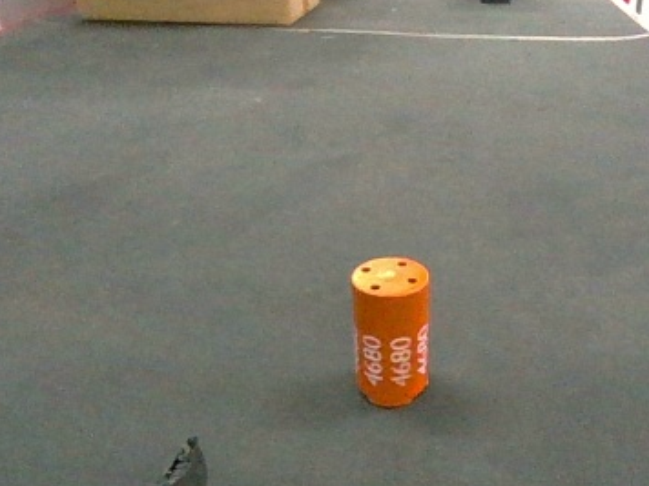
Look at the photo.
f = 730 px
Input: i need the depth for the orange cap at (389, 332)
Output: Roughly 41.1 centimetres.
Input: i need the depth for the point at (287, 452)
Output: Roughly 40.9 centimetres.
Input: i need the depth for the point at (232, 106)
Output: Roughly 104.0 centimetres.
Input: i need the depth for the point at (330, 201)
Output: Roughly 73.4 centimetres.
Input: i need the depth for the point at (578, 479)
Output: Roughly 37.2 centimetres.
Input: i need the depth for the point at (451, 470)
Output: Roughly 38.6 centimetres.
